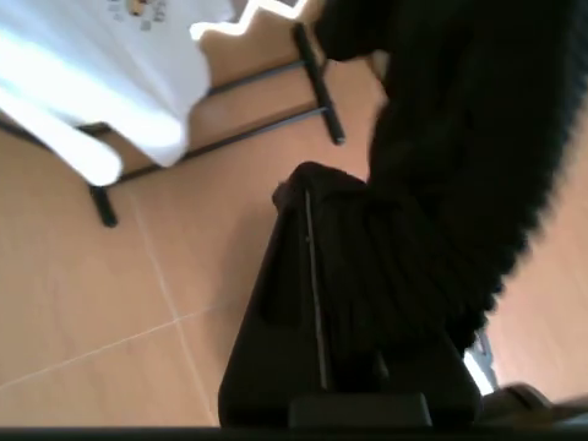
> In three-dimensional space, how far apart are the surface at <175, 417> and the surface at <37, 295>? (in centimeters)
55.9 centimeters
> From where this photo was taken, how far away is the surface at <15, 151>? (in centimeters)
123.6 centimeters
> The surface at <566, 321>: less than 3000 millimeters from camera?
Yes
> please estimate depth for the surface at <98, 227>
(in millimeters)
1233 millimeters
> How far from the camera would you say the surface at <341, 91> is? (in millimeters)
1286 millimeters
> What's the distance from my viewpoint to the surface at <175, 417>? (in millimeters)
1211 millimeters
